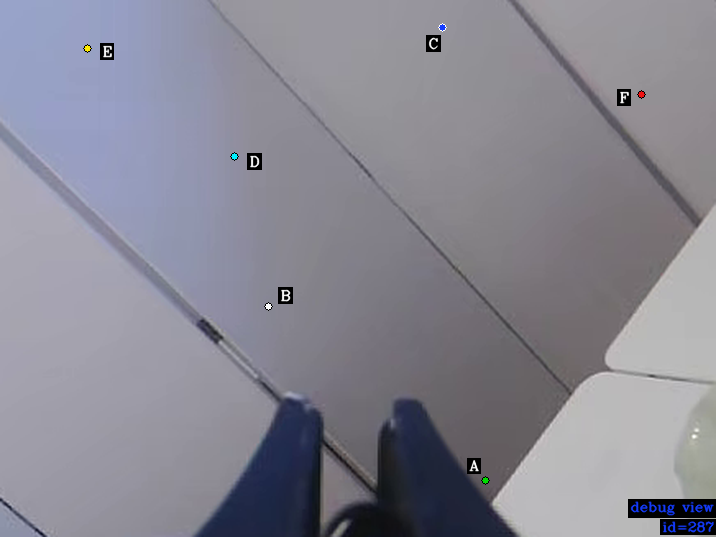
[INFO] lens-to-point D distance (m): 1.33
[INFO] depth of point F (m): 1.46
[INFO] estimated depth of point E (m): 1.24
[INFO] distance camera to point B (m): 1.33
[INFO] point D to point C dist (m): 0.45
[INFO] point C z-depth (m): 1.45
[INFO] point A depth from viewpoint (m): 1.49
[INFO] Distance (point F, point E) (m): 0.95
